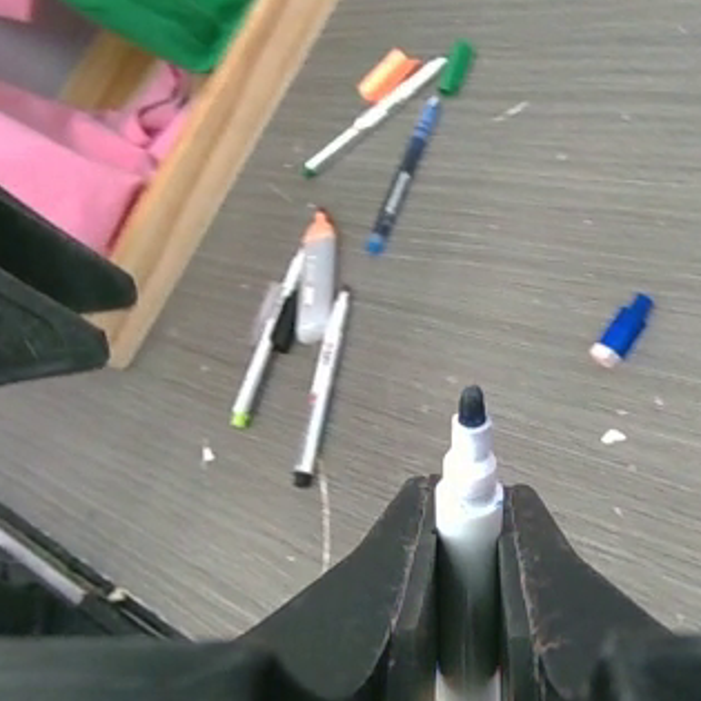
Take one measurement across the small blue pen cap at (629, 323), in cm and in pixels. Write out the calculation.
True size ~ 4.2 cm
Opposite edges: (600, 364), (648, 297)
Apparent size = sqrt((648 - 600)**2 + (364 - 297)**2) = 82 px
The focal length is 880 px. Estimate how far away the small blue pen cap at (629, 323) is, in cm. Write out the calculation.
Distance from the camera = focal length * true size / apparent size = 880 * 4.2 / 82 = 45.1 cm
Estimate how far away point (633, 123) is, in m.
0.50
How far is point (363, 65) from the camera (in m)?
0.65
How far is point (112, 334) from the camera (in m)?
0.63
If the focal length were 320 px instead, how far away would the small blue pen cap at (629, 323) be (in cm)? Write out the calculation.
Distance from the camera = focal length * true size / apparent size = 320 * 4.2 / 82 = 16.4 cm
